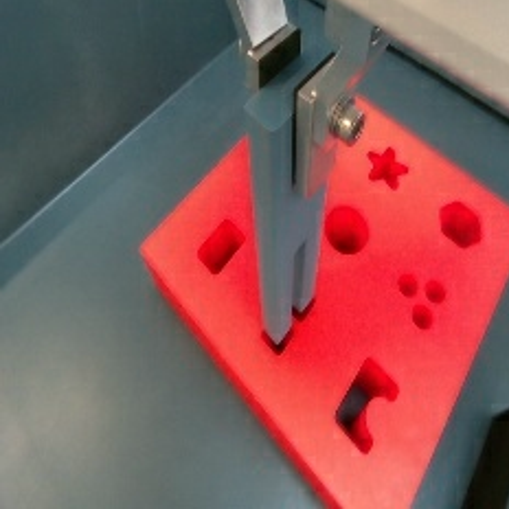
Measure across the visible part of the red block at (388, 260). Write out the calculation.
True span ≈ 23.7 cm
Edges: (249, 400), (471, 178)
Apparent span = √((471 - 249)² + (400 - 178)²) = 314 px
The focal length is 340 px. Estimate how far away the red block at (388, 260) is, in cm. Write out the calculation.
Depth = focal length × true span / apparent span = 340 × 23.7 / 314 = 25.7 cm
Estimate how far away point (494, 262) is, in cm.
26.7
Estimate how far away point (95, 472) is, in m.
0.248
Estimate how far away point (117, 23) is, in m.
0.347
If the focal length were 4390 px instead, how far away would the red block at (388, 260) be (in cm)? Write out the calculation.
Depth = focal length × true span / apparent span = 4390 × 23.7 / 314 = 331.3 cm
